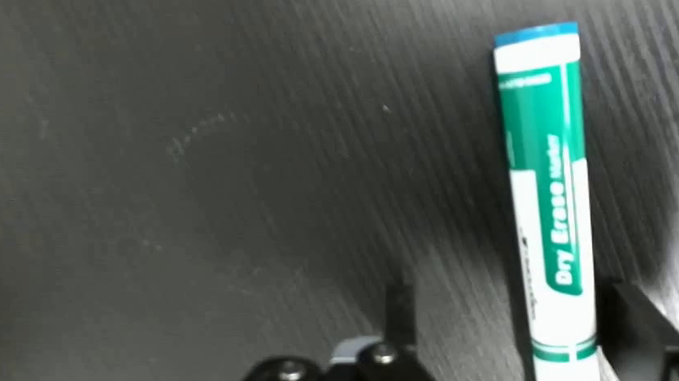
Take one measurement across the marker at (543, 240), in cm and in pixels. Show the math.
Actual size ≈ 1.8 cm
Endpoints: (518, 242), (591, 237)
Size in pixels = √((591 − 518)² + (242 − 237)²) = 73 px
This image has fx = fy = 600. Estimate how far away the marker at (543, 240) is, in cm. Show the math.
Distance from the camera = focal length × actual size ÷ size in pixels = 600 × 1.8 ÷ 73 = 14.8 cm
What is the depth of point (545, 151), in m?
0.146
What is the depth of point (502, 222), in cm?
16.5
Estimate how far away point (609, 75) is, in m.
0.153
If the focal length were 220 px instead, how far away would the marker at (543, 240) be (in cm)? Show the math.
Distance from the camera = focal length × actual size ÷ size in pixels = 220 × 1.8 ÷ 73 = 5.4 cm
